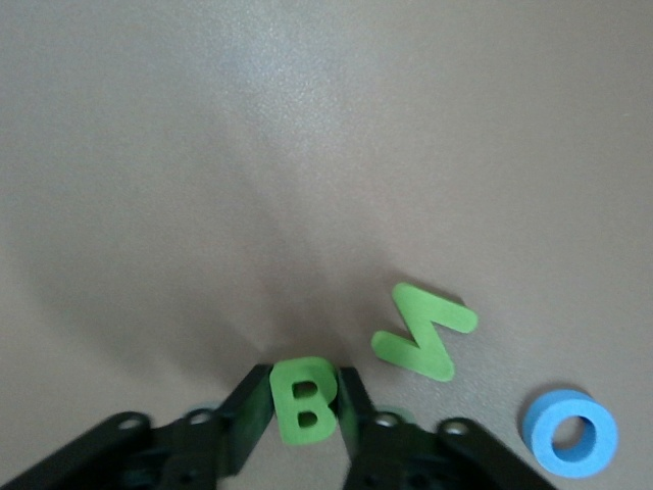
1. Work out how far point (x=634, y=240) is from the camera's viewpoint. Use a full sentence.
Point (x=634, y=240) has a depth from the camera of 14.8 centimeters.
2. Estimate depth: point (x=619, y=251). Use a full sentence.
The scene depth at point (x=619, y=251) is 14.9 centimeters.
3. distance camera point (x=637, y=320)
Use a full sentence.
Measured from the camera, point (x=637, y=320) is 15.2 centimeters away.
